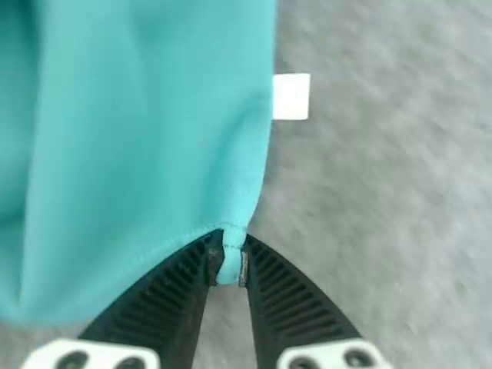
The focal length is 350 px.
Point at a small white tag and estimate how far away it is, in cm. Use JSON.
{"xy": [290, 95], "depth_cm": 12.0}
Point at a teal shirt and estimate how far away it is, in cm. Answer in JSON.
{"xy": [131, 139], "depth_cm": 11.3}
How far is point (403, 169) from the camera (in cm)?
13.8
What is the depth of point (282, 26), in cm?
11.2
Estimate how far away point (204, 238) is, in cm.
12.1
